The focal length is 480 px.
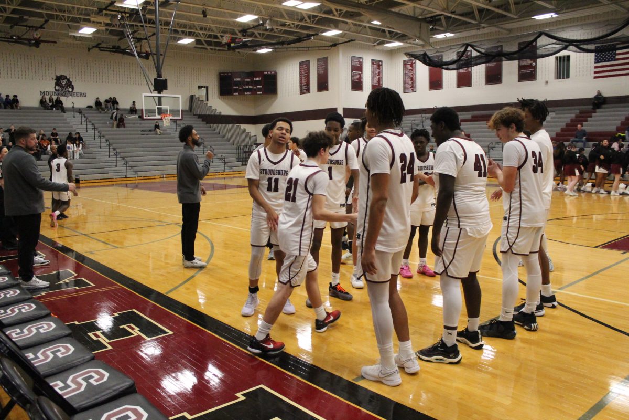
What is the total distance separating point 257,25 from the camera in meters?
21.8

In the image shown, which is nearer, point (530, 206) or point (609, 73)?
point (530, 206)

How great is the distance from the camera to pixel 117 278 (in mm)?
5875

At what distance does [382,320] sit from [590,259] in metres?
4.87

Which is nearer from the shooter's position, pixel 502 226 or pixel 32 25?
pixel 502 226

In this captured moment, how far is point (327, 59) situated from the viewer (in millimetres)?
26188

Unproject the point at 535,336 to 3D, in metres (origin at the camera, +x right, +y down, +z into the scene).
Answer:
(1.85, 1.05, 4.02)

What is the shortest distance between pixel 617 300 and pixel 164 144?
24.2m

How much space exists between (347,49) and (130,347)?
945 inches

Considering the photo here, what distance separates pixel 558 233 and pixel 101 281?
7.31 m

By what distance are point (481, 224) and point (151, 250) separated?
5.53 metres

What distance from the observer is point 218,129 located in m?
29.9

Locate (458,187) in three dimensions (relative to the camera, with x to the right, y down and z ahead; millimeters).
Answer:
(1021, -157, 3400)

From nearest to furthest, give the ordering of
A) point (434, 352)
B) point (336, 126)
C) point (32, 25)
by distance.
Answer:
point (434, 352)
point (336, 126)
point (32, 25)

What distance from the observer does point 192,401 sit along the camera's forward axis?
120 inches

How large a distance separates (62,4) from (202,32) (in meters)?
6.21

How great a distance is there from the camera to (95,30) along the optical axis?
23438mm

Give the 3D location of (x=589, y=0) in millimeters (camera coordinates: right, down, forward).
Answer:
(10627, -8079, 18562)

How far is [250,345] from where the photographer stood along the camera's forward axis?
3.71m

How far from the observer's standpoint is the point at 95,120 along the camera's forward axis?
1018 inches

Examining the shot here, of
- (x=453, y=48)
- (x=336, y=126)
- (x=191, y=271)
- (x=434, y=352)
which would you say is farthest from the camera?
(x=453, y=48)

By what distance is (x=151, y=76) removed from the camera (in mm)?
28828

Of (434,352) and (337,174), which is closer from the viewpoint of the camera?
(434,352)
